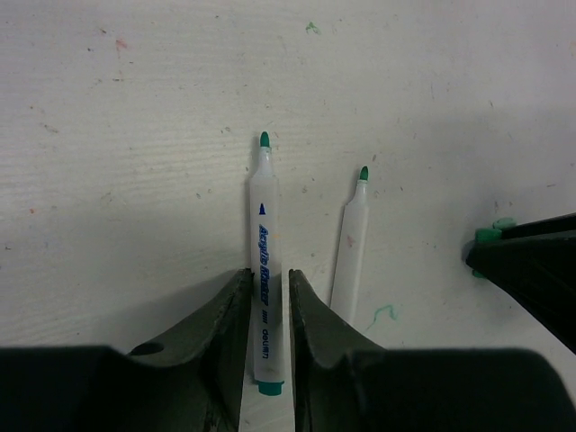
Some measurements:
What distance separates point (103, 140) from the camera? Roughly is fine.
Roughly 5 inches.
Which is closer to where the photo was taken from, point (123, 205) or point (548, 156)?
Point (123, 205).
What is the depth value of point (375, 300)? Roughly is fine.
Roughly 7 inches.
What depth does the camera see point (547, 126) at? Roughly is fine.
Roughly 10 inches.
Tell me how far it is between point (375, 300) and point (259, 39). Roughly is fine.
Roughly 5 inches.
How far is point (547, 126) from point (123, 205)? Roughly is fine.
Roughly 11 inches.
